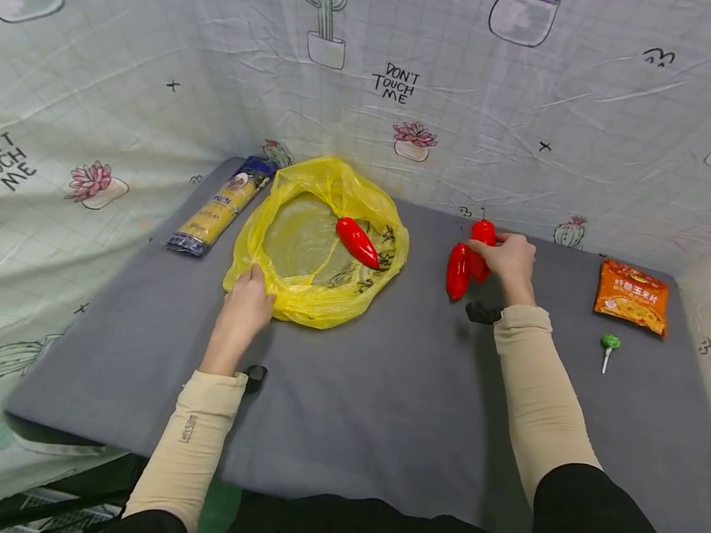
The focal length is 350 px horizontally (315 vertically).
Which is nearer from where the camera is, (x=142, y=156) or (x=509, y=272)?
(x=509, y=272)

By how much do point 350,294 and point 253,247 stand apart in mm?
196

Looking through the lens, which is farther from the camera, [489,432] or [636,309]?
[636,309]

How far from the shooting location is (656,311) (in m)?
0.62

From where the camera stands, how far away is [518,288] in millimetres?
464

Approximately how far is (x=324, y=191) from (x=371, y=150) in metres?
0.13

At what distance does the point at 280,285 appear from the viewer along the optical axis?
58.2 centimetres

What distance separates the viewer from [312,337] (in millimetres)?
559

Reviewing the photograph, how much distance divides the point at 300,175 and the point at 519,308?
18.89 inches

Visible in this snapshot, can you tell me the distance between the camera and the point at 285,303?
55.4 centimetres

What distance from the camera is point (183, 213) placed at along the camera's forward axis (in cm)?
71.6

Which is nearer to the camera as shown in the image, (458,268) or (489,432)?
(489,432)

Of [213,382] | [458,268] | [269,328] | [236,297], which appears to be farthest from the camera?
[458,268]

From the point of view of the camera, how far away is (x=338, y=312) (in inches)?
21.75

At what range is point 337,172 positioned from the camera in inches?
27.94

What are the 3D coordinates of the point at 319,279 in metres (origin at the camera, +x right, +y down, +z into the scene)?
(-0.064, 0.026, 0.623)

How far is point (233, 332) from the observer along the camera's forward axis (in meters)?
0.43

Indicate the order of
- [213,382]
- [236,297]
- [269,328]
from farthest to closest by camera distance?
[269,328] > [236,297] > [213,382]

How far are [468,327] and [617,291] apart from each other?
1.022 ft

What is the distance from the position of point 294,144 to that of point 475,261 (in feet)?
1.44

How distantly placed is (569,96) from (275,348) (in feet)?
1.96

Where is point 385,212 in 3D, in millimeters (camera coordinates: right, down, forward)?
(58, -114, 662)

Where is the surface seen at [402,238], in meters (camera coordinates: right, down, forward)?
(0.085, -0.056, 0.621)
